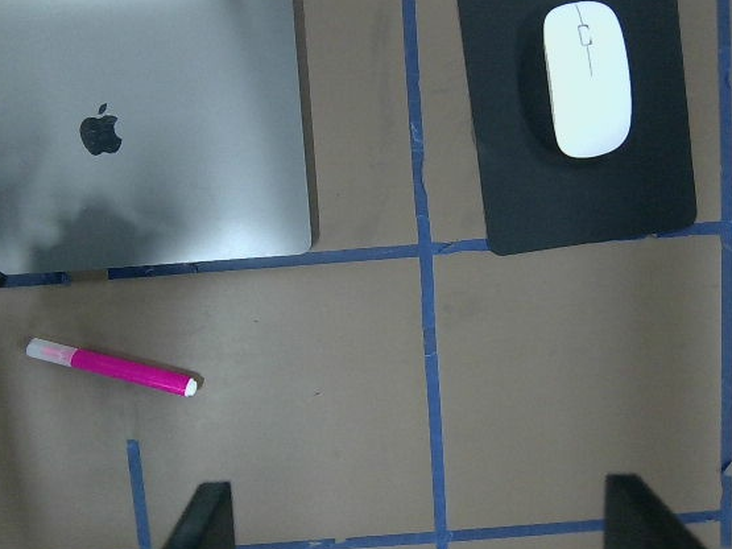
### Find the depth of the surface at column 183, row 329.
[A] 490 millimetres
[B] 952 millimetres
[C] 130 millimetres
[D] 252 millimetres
[A]

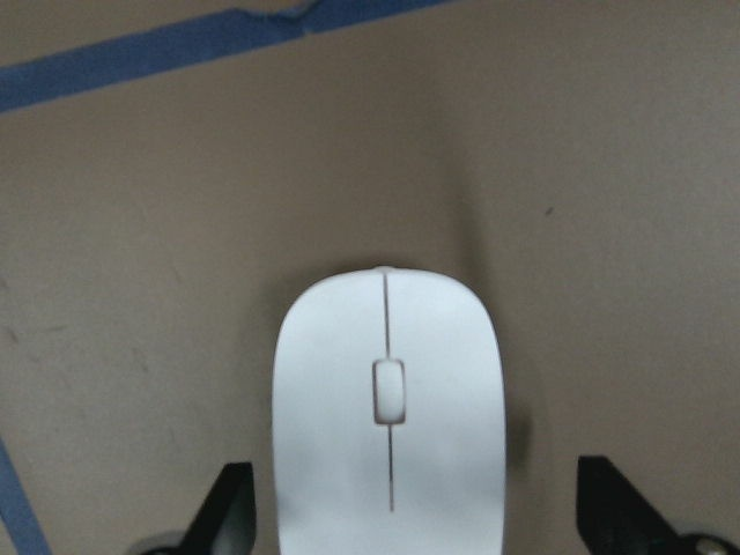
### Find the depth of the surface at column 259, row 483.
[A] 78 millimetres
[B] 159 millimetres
[B]

